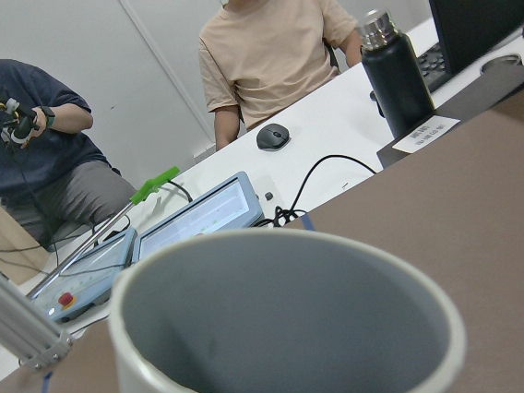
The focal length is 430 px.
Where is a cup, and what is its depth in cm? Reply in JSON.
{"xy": [256, 336], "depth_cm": 14.8}
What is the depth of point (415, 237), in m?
0.41
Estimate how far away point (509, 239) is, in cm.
35.3
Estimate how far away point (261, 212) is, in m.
0.76
